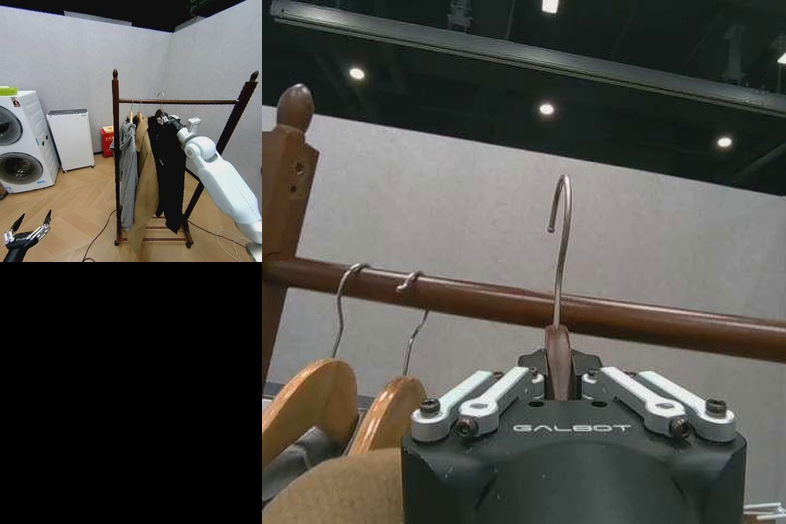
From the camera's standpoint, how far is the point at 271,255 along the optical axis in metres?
0.338

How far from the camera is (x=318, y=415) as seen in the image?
0.294 metres

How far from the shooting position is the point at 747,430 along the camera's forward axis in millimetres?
1627

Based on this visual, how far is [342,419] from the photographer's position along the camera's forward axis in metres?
0.316

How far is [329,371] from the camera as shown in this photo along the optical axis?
0.304m

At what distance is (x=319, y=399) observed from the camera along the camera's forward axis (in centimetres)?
29.5

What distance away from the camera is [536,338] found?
163.1 centimetres

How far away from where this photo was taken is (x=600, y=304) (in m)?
0.271

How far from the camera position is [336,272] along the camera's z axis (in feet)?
1.053
